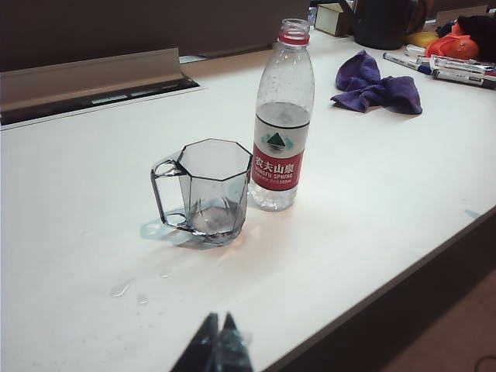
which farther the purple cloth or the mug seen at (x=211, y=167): the purple cloth
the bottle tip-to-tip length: 229 millimetres
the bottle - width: 61 millimetres
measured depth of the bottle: 370 millimetres
